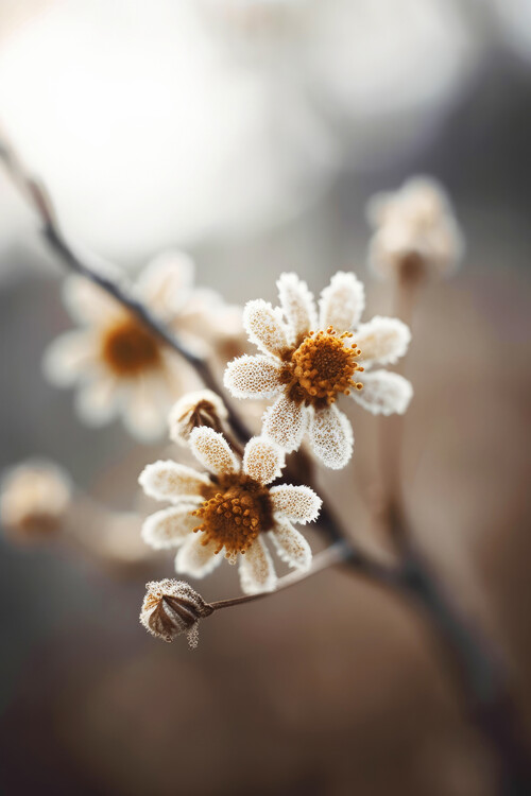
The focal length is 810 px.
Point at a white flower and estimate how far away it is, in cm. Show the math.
Location: (319, 365)
Opposite edges: (323, 463), (338, 272)
Apparent span = √((338 - 323)² + (463 - 272)²) = 192 px
True span ≈ 2.6 cm
Depth = focal length · true span / apparent span = 810 · 2.6 / 192 = 11.0 cm
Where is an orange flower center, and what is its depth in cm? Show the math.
Location: (235, 514)
Opposite edges: (216, 553), (255, 481)
Apparent span = √((255 - 216)² + (553 - 481)²) = 82 px
True span ≈ 1.1 cm
Depth = focal length · true span / apparent span = 810 · 1.1 / 82 = 10.9 cm
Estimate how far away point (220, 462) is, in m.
0.107
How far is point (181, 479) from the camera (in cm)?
11.1
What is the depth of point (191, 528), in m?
0.111
